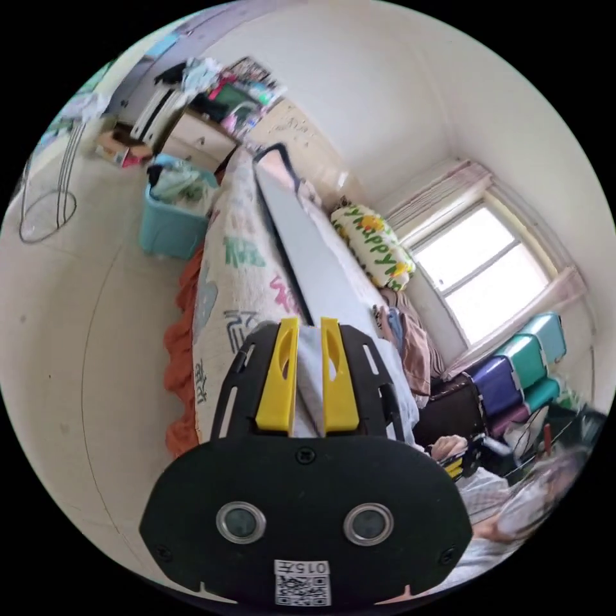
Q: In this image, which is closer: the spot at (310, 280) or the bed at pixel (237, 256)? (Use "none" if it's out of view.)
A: the bed at pixel (237, 256)
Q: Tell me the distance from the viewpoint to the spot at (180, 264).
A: approx. 68.4 cm
